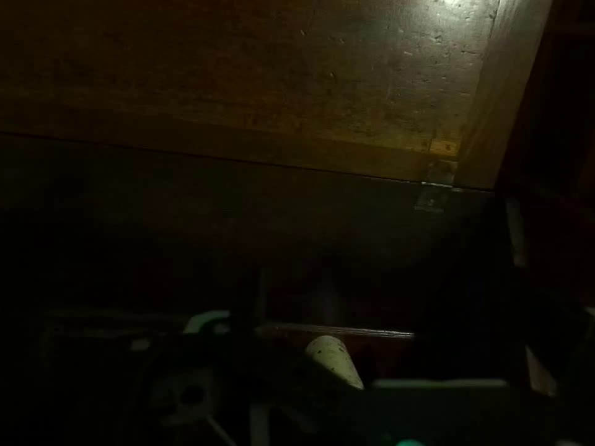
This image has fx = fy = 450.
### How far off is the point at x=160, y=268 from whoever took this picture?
~0.580 metres

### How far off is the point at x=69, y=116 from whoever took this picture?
~0.498 metres

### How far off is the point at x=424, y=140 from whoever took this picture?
~0.548 metres

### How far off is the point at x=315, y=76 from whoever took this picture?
~0.509 metres

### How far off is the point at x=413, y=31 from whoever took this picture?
~0.500 metres

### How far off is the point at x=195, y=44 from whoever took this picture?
~0.485 metres

